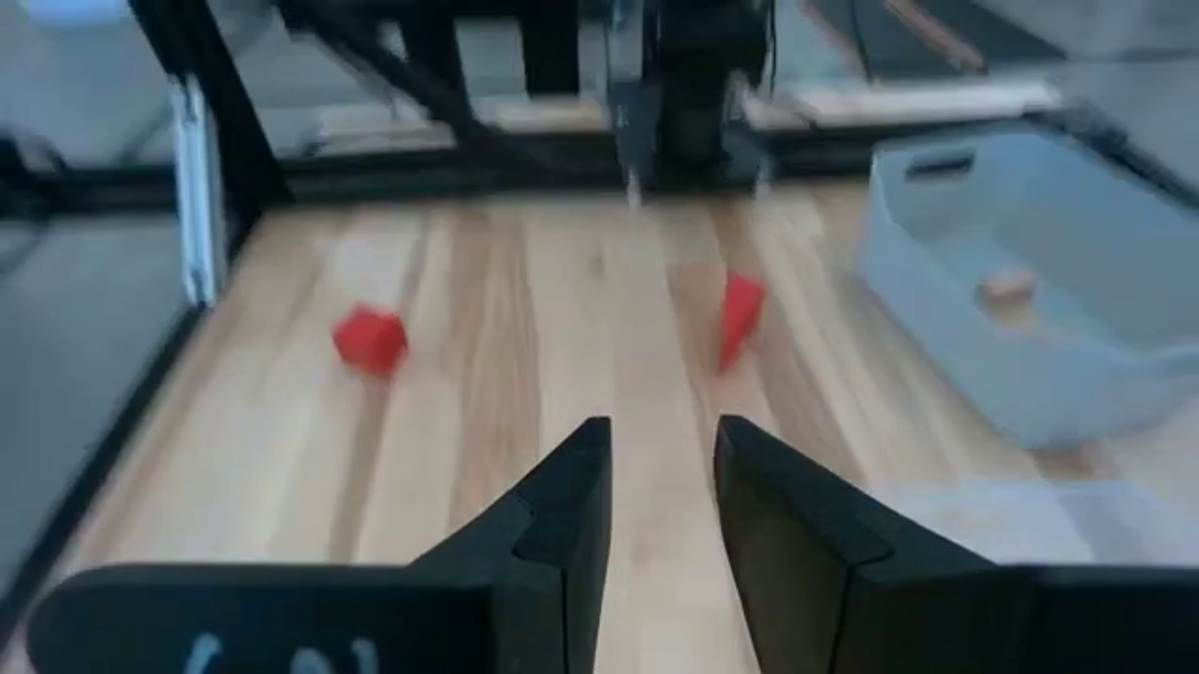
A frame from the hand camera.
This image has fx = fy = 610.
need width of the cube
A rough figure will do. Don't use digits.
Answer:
four centimetres
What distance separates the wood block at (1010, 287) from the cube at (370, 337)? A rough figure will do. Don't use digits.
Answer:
forty-one centimetres
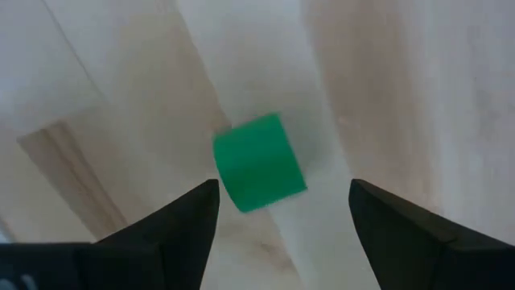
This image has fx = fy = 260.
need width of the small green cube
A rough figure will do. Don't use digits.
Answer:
three centimetres
